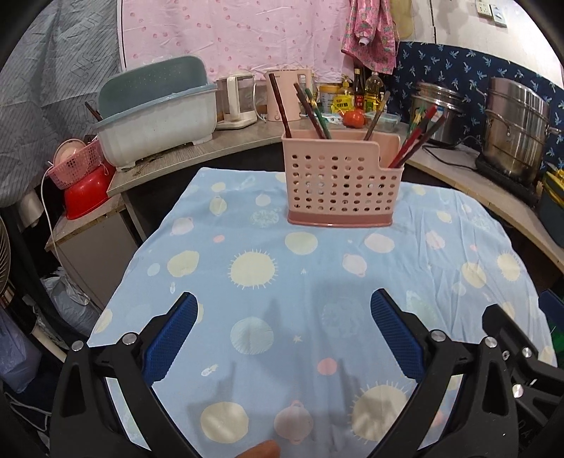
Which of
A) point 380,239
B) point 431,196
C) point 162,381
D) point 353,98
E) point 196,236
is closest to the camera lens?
point 162,381

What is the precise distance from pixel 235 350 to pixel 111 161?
2.077ft

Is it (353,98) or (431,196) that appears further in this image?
(353,98)

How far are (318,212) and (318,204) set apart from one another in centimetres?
1.6

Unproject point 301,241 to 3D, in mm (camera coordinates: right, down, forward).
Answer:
(29, 19, 328)

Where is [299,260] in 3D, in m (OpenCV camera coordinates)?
(0.023, 0.043, 0.298)

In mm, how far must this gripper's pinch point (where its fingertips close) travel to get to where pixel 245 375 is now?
125

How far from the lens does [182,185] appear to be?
1.875 ft

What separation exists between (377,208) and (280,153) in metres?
0.436

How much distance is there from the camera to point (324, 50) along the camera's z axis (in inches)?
34.81

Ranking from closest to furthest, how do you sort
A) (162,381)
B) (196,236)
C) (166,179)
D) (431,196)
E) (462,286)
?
(162,381) → (462,286) → (196,236) → (431,196) → (166,179)

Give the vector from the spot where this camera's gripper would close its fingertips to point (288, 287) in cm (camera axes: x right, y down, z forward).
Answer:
(0.8, 3.8, 13.4)

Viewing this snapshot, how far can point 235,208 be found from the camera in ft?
1.330

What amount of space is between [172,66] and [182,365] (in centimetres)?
82.9

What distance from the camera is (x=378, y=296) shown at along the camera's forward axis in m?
0.103

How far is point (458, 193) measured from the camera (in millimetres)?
386

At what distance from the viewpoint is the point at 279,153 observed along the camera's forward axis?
0.672m

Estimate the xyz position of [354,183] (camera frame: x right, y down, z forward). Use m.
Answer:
(0.106, -0.067, 0.303)

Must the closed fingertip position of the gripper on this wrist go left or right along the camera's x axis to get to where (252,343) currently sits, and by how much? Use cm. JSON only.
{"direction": "left", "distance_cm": 3.1}

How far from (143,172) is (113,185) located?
0.096 m

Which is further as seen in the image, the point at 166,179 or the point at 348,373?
the point at 166,179

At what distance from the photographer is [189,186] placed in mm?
481

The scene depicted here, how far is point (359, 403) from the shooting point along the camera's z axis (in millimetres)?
143

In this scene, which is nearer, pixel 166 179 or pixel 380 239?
pixel 380 239

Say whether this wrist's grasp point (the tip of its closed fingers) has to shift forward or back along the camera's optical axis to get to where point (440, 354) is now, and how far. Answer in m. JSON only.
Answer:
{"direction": "back", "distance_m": 0.079}

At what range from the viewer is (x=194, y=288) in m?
0.265

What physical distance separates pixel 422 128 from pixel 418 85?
73.7 cm
